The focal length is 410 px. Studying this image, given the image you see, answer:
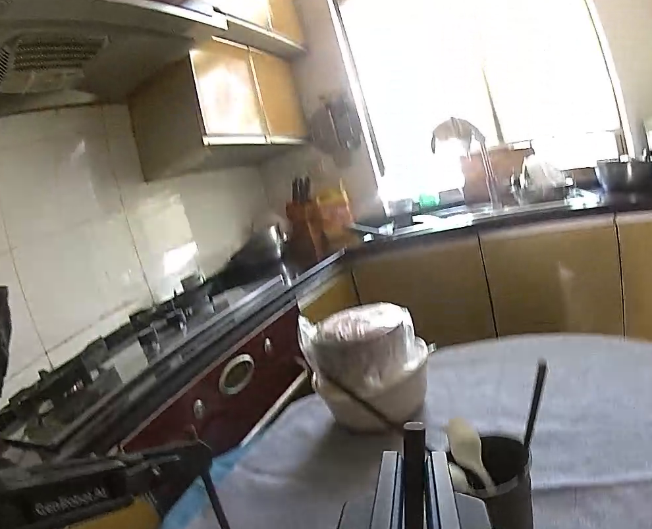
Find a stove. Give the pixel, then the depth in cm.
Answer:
(165, 327), 84.5 cm

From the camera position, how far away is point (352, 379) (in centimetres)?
51.8

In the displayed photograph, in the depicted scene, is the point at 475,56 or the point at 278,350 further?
the point at 475,56

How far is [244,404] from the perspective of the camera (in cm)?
73.1

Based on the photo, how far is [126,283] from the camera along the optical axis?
118.1 cm

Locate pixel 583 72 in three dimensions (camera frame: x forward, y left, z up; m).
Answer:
(1.348, -1.013, 0.907)

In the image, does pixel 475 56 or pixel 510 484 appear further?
pixel 475 56

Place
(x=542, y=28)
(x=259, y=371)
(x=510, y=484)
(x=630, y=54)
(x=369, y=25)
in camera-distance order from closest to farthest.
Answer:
(x=510, y=484) → (x=259, y=371) → (x=630, y=54) → (x=542, y=28) → (x=369, y=25)

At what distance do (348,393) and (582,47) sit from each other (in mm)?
1738

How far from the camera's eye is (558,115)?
4.741 feet

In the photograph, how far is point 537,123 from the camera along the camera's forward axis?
1.495 m

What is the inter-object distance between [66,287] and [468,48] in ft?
5.682

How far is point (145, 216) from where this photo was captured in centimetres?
130.1

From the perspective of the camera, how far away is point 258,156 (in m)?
1.736

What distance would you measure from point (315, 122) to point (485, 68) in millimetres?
779

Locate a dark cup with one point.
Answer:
(508, 479)

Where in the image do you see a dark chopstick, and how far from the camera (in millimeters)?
[413,518], 99 millimeters

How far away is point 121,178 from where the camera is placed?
1.231 m

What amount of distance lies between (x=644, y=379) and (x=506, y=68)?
59.66 inches

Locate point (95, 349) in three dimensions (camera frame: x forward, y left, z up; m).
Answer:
(0.752, 0.500, -0.146)
